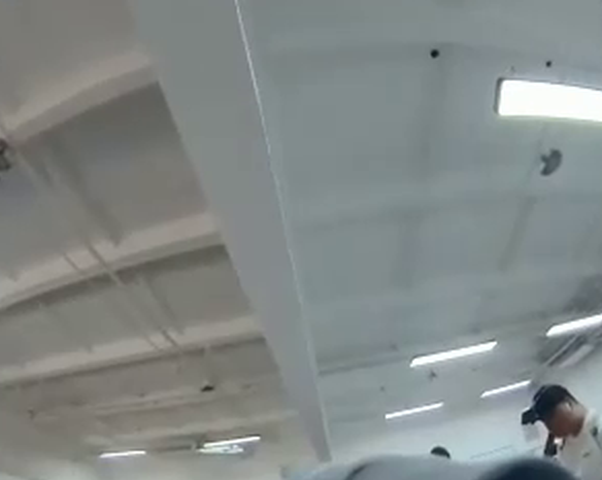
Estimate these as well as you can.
Tell which is farther away: the spot at pixel [198, 89] or the spot at pixel [337, 299].
A) the spot at pixel [337, 299]
B) the spot at pixel [198, 89]
-> A
Give the range difference of the spot at pixel [330, 307] relative to the spot at pixel [355, 188].
A) 1.92 m
B) 1.04 m
C) 3.55 m
D) 0.56 m
-> B
depth of the spot at pixel [541, 104]
A) 1.51 m
B) 0.72 m
-> A
From the viewpoint of this shot, is the spot at pixel [151, 390] under 6 m away?
A) Yes
B) No
-> A
